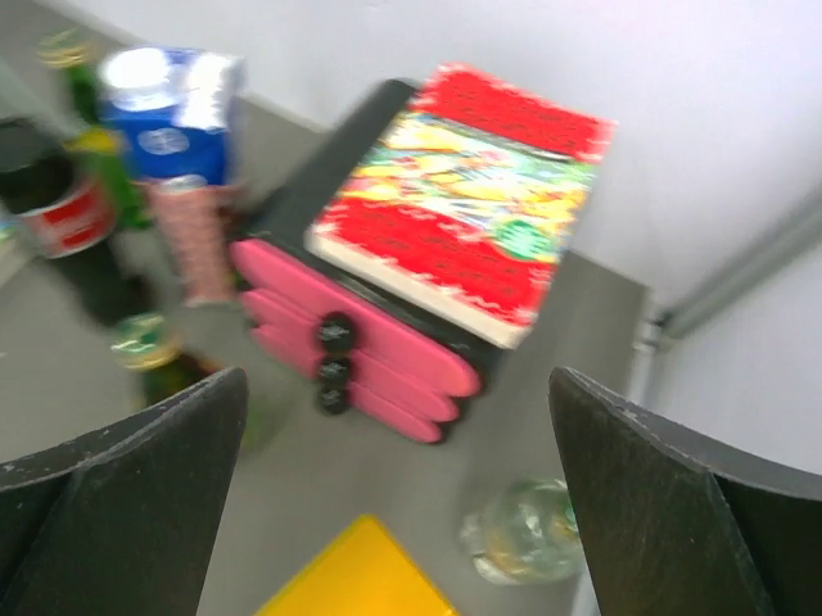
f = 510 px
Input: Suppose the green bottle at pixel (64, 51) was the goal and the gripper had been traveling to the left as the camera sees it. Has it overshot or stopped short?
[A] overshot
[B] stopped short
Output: B
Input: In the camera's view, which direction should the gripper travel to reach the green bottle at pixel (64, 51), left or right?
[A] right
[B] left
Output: B
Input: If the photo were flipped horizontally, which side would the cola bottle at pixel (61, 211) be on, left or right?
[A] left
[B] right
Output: B
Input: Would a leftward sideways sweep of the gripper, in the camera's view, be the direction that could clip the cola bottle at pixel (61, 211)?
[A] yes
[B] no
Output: A
